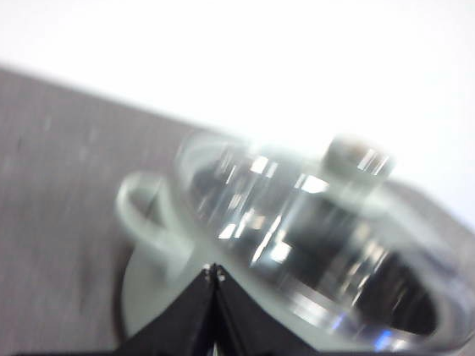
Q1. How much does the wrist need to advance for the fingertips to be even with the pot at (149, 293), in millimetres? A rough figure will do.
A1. 103

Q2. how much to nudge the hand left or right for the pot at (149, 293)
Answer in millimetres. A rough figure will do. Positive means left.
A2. +43

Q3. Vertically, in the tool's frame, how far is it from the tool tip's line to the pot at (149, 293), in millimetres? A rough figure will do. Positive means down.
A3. +76

